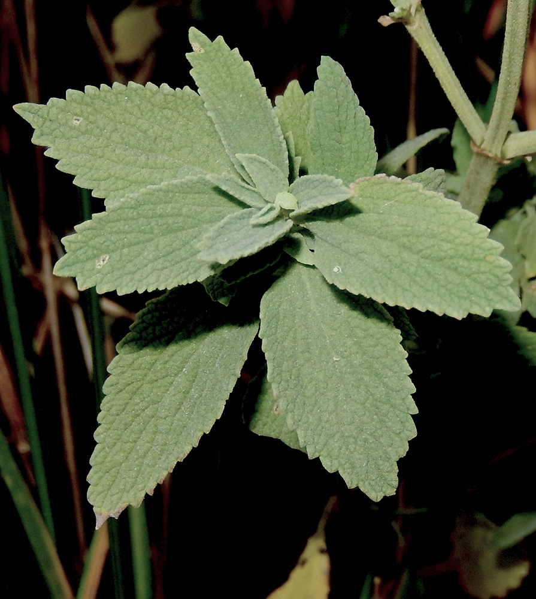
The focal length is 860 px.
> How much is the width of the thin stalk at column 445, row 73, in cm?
0.5 cm.
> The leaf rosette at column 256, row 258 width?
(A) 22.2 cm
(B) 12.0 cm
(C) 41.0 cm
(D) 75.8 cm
B
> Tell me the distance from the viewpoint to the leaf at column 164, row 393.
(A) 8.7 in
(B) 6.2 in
A
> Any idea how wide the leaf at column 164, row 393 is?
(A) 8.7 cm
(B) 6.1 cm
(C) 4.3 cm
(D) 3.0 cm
D
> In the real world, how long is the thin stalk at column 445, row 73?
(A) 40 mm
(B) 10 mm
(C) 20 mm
A
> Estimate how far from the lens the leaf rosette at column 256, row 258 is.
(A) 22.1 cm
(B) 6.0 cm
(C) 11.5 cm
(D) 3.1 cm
A
